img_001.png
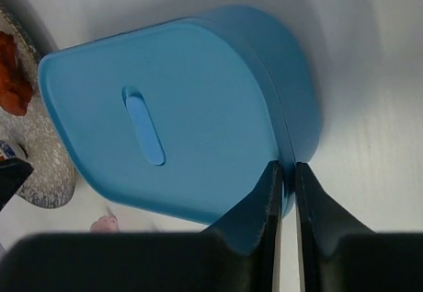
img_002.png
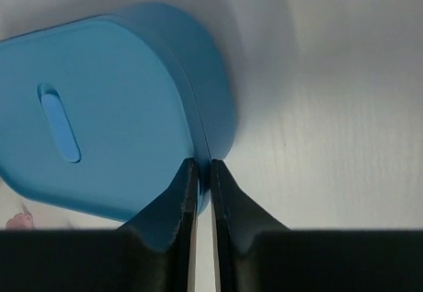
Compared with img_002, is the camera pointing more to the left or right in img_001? Left.
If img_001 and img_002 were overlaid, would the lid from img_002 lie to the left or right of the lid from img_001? Left.
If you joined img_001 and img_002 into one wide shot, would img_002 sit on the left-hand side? No.
